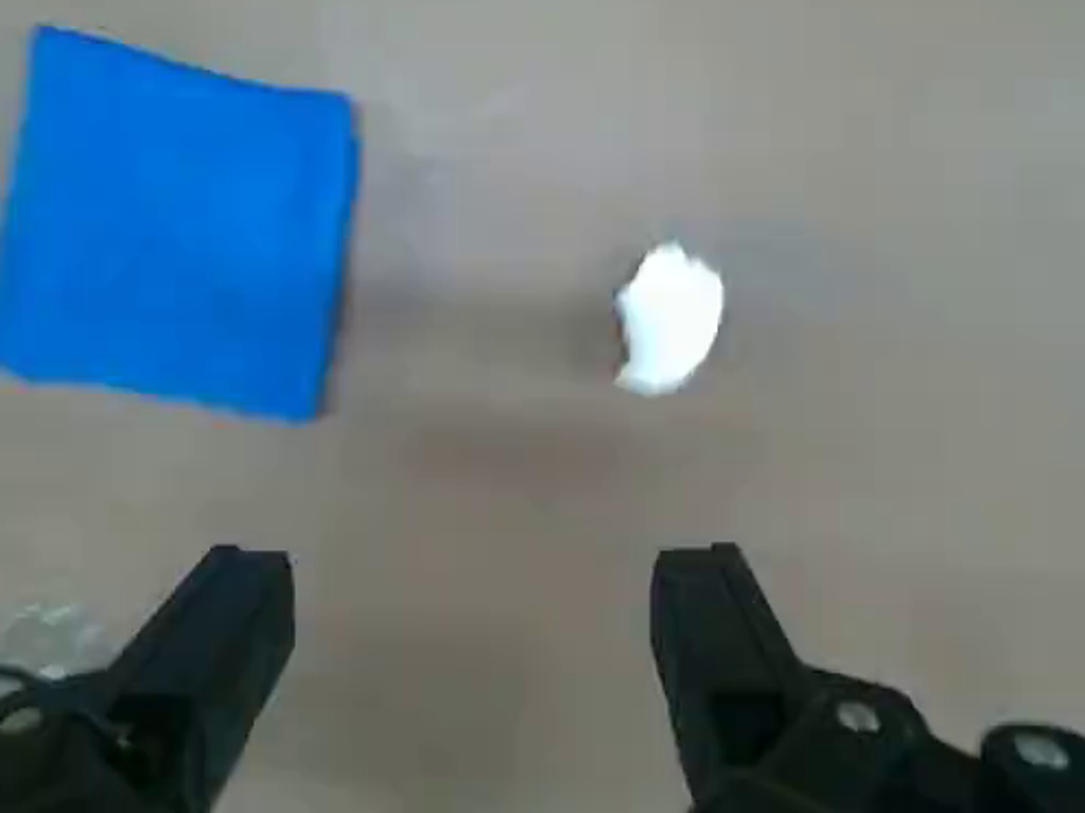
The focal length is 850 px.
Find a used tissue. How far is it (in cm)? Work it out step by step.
Position in the image: (668, 322)
Edge pixels: (617, 385), (705, 263)
Size in the image = √((705 - 617)² + (385 - 263)²) = 150 px
Real size ≈ 8.7 cm
Distance from the camera = focal length × real size / size in the image = 850 × 8.7 / 150 = 49.3 cm
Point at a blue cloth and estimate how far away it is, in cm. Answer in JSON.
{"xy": [167, 221], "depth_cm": 45.6}
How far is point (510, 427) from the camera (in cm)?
49.8
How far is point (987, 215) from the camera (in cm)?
49.8
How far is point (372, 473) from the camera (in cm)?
49.7
